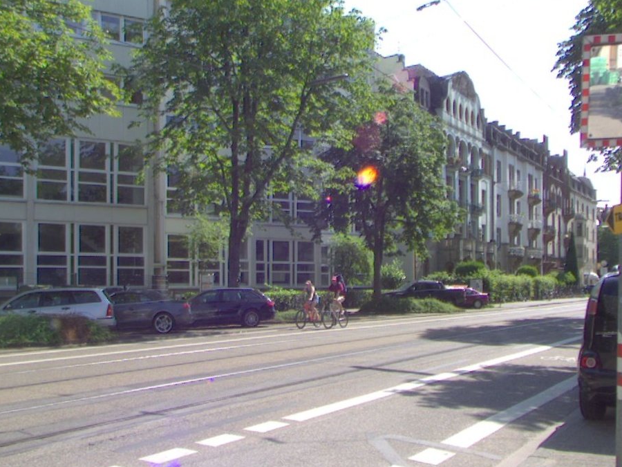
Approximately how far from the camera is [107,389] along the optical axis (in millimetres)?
8944

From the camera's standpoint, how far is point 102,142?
31167 millimetres

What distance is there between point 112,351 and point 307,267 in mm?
29899

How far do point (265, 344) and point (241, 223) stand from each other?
11.3 m

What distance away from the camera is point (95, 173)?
35186mm

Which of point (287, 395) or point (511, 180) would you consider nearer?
point (287, 395)

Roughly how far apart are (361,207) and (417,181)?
3254 millimetres

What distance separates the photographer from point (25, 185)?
29.2m

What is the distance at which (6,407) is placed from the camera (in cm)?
754

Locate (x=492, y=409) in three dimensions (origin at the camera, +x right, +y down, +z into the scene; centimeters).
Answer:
(217, 203, 819)

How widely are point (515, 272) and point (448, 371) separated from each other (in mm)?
60243

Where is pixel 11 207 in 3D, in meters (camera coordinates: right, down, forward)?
(-13.01, -1.07, 28.77)

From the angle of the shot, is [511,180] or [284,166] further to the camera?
[511,180]

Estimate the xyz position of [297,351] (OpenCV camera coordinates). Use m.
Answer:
(-0.30, 2.43, 14.39)

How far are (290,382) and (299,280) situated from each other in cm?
3380

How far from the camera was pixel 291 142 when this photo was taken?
27.2m

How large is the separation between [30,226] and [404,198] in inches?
767

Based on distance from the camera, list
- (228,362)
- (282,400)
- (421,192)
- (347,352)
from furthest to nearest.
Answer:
(421,192)
(347,352)
(228,362)
(282,400)

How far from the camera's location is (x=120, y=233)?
33.6m

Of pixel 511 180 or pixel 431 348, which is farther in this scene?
pixel 511 180

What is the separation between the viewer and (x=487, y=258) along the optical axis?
214 feet

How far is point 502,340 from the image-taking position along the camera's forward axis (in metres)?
18.1

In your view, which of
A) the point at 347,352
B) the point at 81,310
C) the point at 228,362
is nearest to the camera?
the point at 228,362
